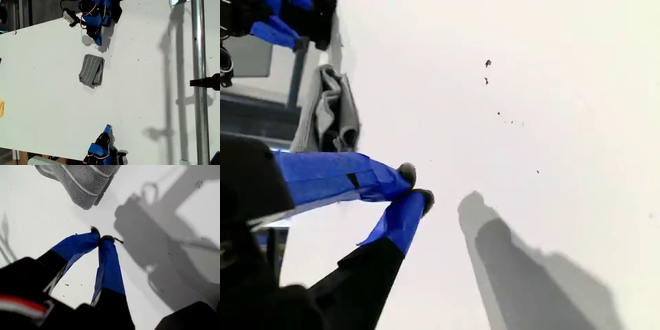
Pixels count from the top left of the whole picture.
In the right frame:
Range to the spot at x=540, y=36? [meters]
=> 0.123
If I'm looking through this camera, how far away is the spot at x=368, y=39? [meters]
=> 0.298
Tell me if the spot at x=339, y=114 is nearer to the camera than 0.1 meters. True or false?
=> False
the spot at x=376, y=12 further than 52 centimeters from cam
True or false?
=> False
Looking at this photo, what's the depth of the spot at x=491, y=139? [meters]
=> 0.139
